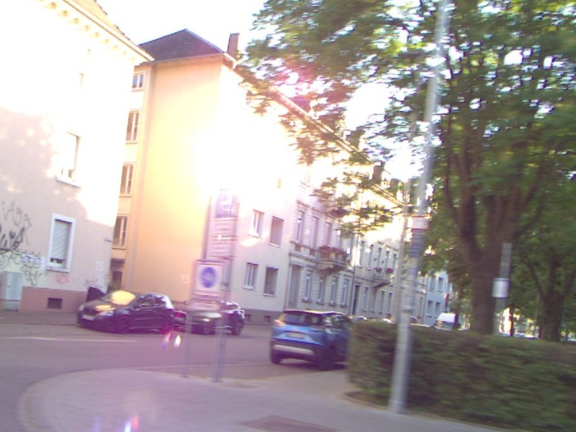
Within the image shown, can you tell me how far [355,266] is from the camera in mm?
51427

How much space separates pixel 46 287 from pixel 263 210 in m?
16.5

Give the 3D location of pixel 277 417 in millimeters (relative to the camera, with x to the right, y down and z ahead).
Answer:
(-139, 2616, 8285)

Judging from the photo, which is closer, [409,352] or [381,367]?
[409,352]

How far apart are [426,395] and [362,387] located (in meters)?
0.98

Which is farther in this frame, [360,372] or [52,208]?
[52,208]

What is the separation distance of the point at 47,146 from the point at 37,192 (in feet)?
5.74

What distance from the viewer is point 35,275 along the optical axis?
2229 cm

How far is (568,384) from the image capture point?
33.0 feet

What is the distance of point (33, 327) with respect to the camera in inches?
715

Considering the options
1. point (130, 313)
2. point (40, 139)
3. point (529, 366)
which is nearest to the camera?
point (529, 366)

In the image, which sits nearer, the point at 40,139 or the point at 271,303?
the point at 40,139

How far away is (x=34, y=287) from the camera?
73.0 ft

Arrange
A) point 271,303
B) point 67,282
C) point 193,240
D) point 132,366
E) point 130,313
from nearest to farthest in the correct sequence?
point 132,366
point 130,313
point 67,282
point 193,240
point 271,303

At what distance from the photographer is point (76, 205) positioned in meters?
24.4

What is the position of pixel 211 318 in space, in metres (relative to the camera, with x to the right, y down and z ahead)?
(-1.40, 1.80, 11.26)

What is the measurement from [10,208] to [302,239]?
78.2 ft

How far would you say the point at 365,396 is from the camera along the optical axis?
10.9 m

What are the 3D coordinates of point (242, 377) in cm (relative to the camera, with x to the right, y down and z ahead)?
(-97, 335, 1324)

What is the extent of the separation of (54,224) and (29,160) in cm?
264

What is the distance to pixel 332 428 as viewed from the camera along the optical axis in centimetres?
797

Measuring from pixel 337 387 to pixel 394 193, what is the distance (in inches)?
519

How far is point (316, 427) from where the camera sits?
7.94 metres
